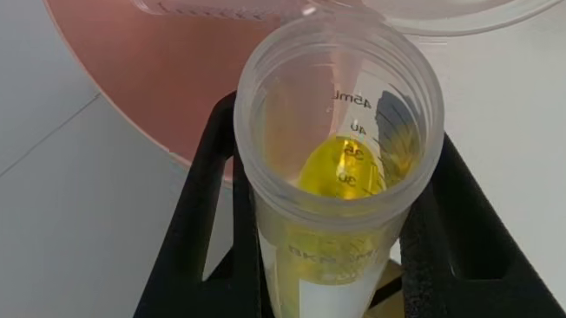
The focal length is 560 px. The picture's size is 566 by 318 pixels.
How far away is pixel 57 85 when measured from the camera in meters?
0.38

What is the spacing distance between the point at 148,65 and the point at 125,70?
1.2cm

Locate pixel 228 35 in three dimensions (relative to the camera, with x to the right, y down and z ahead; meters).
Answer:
(-0.027, -0.062, 0.279)

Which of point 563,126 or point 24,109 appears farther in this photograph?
point 24,109

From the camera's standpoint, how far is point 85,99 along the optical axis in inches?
16.37

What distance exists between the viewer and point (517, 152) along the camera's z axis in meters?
0.26

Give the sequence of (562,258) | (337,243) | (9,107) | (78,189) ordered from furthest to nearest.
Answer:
(78,189) → (9,107) → (562,258) → (337,243)

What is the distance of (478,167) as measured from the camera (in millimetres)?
277

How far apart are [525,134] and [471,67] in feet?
0.13

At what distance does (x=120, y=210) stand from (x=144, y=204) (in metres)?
0.04

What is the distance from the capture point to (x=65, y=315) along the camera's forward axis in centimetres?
56.0

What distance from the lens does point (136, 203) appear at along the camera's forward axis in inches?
22.52

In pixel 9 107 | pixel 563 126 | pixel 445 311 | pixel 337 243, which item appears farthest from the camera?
pixel 9 107

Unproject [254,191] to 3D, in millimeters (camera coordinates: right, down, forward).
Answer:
(-5, 5, 97)

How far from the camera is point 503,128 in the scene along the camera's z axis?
0.25m

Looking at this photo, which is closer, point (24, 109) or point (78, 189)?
point (24, 109)

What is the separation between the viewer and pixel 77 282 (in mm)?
554

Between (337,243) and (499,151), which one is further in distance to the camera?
(499,151)

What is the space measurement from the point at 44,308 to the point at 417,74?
0.51 meters

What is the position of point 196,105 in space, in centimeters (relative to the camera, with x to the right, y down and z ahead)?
(-4.3, -2.7, 27.5)

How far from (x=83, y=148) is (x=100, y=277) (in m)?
0.20

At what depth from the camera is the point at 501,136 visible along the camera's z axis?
0.26m
